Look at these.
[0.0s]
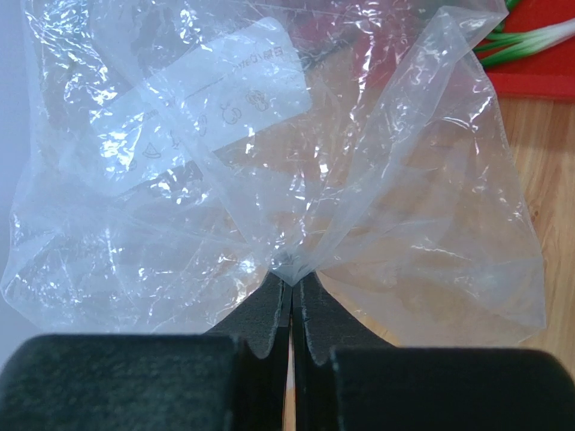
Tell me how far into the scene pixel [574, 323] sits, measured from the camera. 12 in
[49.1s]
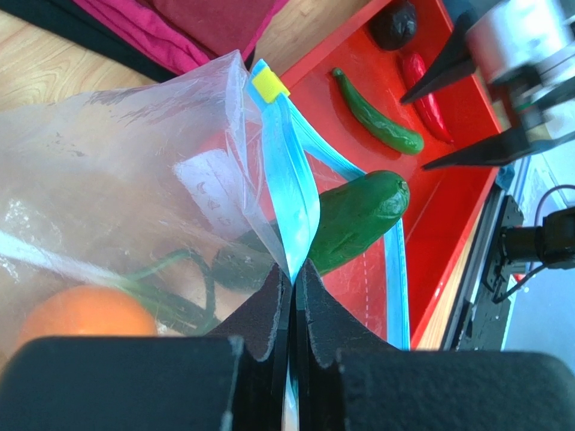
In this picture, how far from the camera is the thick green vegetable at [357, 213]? 7 in
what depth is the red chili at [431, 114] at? 23 in
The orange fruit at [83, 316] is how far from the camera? 9 in
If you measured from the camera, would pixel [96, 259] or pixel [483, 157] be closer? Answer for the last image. Pixel [96, 259]
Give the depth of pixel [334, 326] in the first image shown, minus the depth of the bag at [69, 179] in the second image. -8 in
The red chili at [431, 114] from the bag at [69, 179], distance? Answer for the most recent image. 19 in
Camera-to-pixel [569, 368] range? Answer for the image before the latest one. 12 in
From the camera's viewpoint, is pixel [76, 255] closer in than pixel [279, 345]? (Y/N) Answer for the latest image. N
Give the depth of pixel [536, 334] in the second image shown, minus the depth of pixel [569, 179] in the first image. 17 in
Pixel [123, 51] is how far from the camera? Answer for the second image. 13 in
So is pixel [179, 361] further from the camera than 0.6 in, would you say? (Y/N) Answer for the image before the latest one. Y
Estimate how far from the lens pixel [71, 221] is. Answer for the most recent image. 11 in
